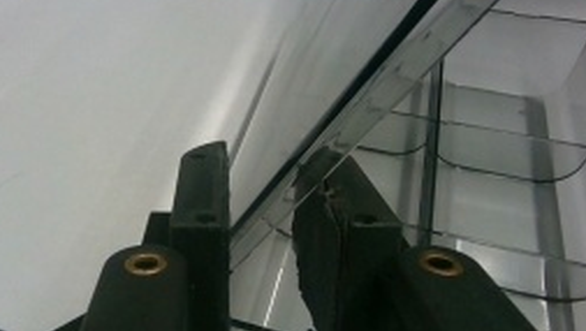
### From the camera's point of view, is the spot at x=487, y=253 more than 10cm away?
yes

### From the camera's point of view, is the spot at x=573, y=1 more than 44cm away?
no

### From the camera's point of view, is the spot at x=15, y=49 more than 50cm away?
no

### From the camera's point of view, is the spot at x=533, y=112 more than 10cm away?
yes

### From the camera's point of view, is the spot at x=522, y=329 more than 11cm away?
no

### From the camera's point of view, is the spot at x=503, y=207 more than 30cm away?
no

